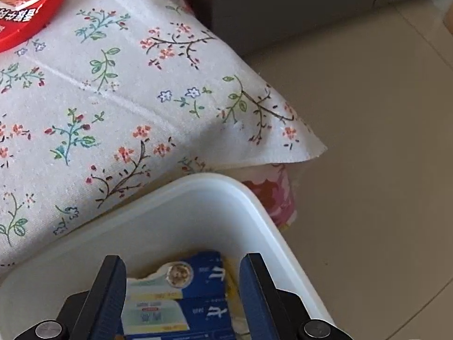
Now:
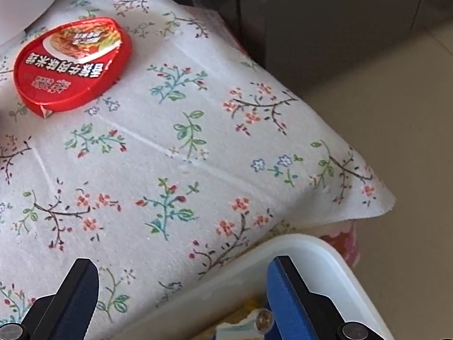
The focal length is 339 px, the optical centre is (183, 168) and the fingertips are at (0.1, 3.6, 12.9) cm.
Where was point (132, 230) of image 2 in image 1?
[39, 156]
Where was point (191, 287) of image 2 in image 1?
[92, 217]
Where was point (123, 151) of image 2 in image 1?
[41, 85]
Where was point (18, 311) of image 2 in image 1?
out of view
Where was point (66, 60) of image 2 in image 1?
[4, 7]
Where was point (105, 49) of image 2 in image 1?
out of view
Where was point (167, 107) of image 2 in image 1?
[88, 46]
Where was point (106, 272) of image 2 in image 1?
[10, 197]
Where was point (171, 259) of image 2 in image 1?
[69, 183]
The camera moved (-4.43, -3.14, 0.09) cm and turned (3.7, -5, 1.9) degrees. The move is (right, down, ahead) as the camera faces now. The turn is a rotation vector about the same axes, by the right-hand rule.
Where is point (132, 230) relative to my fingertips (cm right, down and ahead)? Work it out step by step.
Same point in image 1: (39, 156)
Lens distortion: too large to triangulate
Depth ≈ 21.7 cm
Right of the camera = (x − centre x) × depth / focal length = (132 − 183) × 21.7 / 339 = -3.3 cm
Down from the camera = (y − centre y) × depth / focal length = (230 − 168) × 21.7 / 339 = 4.0 cm
Offset = (right, down, depth) − fingertips = (-3.3, 4.0, 21.7) − (0.1, 3.6, 12.9) = (-3.4, 0.4, 8.8) cm
If I closed now, would that point be between the fingertips? no
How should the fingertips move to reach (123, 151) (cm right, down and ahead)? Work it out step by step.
Same point in image 1: (41, 85)
Lens distortion: too large to triangulate
Depth ≈ 24.9 cm
Right of the camera = (x − centre x) × depth / focal length = (123 − 183) × 24.9 / 339 = -4.4 cm
Down from the camera = (y − centre y) × depth / focal length = (151 − 168) × 24.9 / 339 = -1.2 cm
Offset = (right, down, depth) − fingertips = (-4.4, -1.2, 24.9) − (0.1, 3.6, 12.9) = (-4.5, -4.8, 12.0) cm
If I closed now, would that point be between the fingertips? no
